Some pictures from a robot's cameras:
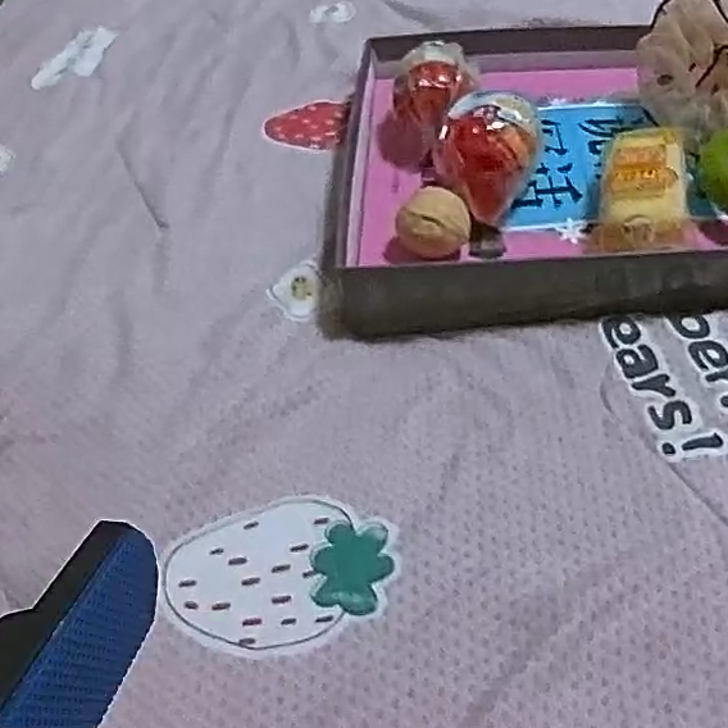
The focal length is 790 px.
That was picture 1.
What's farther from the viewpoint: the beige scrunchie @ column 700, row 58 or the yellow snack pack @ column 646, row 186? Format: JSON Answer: {"estimate": "beige scrunchie"}
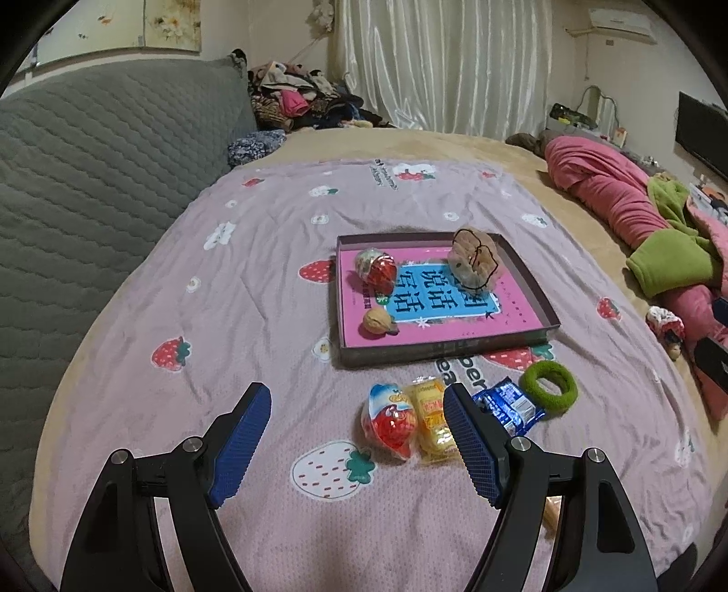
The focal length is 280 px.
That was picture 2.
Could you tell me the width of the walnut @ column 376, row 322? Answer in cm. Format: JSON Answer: {"estimate_cm": 3}
